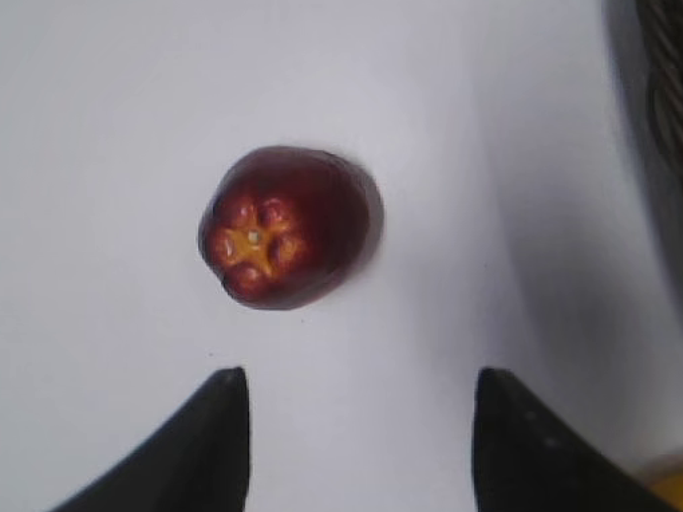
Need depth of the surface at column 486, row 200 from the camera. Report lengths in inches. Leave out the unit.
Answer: 11.8
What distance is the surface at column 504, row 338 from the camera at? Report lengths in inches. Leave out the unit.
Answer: 12.0
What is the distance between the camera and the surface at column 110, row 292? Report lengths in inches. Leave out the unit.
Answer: 12.4
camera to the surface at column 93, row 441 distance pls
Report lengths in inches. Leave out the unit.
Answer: 12.6
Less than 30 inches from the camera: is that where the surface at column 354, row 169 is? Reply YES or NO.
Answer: YES
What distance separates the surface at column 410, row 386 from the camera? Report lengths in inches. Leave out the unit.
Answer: 12.2
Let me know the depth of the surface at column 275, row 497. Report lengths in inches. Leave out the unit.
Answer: 12.5
